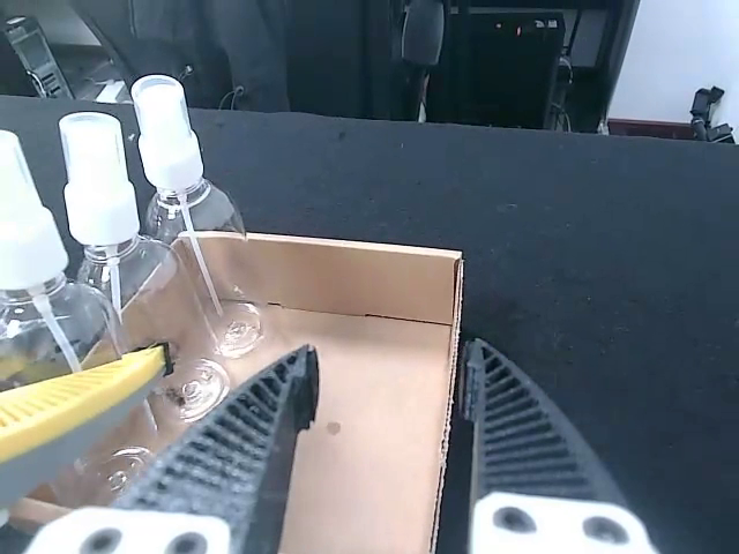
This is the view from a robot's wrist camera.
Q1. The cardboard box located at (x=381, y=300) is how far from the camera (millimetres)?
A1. Roughly 272 millimetres.

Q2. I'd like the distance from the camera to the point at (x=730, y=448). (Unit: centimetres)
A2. Depth: 21.9 centimetres.

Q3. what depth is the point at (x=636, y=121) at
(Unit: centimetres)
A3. I'd say 176.8 centimetres.

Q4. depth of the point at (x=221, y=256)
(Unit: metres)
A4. I'd say 0.232 metres.

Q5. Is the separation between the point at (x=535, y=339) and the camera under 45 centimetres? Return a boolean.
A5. True

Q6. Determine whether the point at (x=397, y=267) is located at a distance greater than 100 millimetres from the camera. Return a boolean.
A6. True

